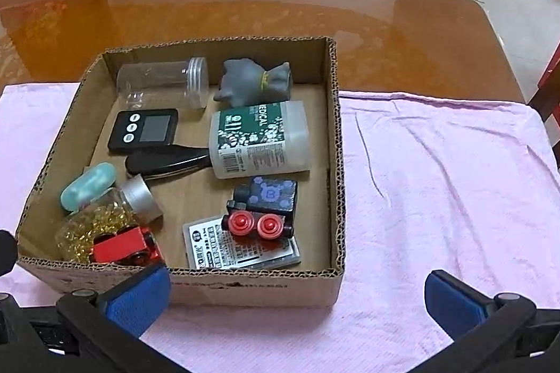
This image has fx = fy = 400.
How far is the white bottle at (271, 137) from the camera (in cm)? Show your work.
Actual size ≈ 8.0 cm
Edge pixels: (209, 144), (308, 134)
Size in pixels = √((308 − 209)² + (144 − 134)²) = 100 px
Distance from the camera = focal length × actual size ÷ size in pixels = 400 × 8.0 ÷ 100 = 32.0 cm
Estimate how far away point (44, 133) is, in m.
0.401
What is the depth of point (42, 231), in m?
0.279
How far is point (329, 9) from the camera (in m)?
0.526
